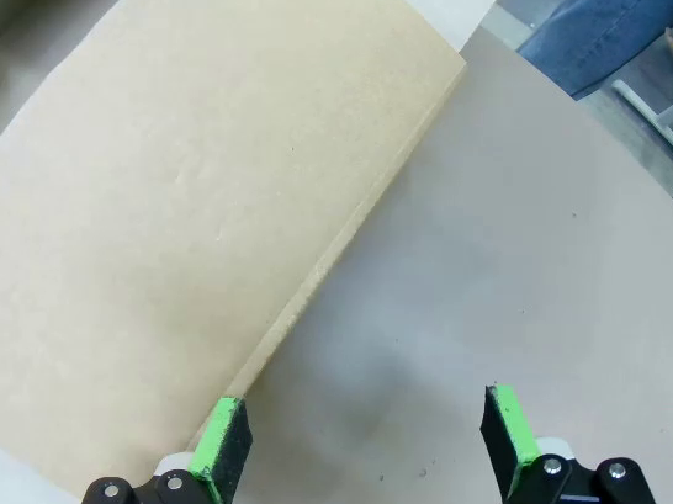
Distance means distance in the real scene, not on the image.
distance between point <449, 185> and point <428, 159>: 2 cm.
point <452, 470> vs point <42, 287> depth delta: 13 cm.
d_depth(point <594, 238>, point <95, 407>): 17 cm.
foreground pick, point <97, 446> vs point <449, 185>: Point <97, 446>.
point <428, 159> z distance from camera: 29 cm.
